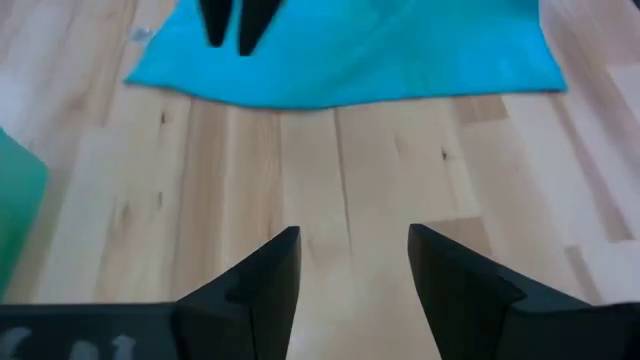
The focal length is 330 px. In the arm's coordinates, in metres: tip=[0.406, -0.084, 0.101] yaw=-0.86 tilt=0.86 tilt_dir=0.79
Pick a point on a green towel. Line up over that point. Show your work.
Green towel: pixel (23, 170)
Spot straight below the gripper: (357, 295)
Offset right in the picture ≈ -0.251 m
Offset up in the picture ≈ 0.093 m
Picture right, in the arm's axes = (cos(yaw), sin(yaw)) = (cos(-0.86), sin(-0.86)) = (0.652, -0.758)
Picture up, in the arm's axes = (-sin(yaw), cos(yaw)) = (0.758, 0.652)
Move = offset right * picture right + offset up * picture up = -0.251 * (0.652, -0.758) + 0.093 * (0.758, 0.652) = (-0.093, 0.251) m
New position = tip + move = (0.406, -0.084) + (-0.093, 0.251) = (0.313, 0.167) m
Distance to move = sqrt((-0.093)^2 + 0.251^2) = 0.268 m
Already lined up (within 0.02 m)? 0.268 >= 0.02, so no
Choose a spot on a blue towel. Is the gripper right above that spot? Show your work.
Blue towel: pixel (347, 51)
Spot straight below the gripper: (357, 295)
Offset right in the picture ≈ 0.003 m
Offset up in the picture ≈ 0.206 m
Picture right, in the arm's axes = (cos(yaw), sin(yaw)) = (cos(-0.86), sin(-0.86)) = (0.652, -0.758)
Picture up, in the arm's axes = (-sin(yaw), cos(yaw)) = (0.758, 0.652)
Move = offset right * picture right + offset up * picture up = 0.003 * (0.652, -0.758) + 0.206 * (0.758, 0.652) = (0.158, 0.132) m
New position = tip + move = (0.406, -0.084) + (0.158, 0.132) = (0.564, 0.048) m
Distance to move = sqrt(0.158^2 + 0.132^2) = 0.206 m
Lined up (within 0.02 m)? 0.206 >= 0.02, so no
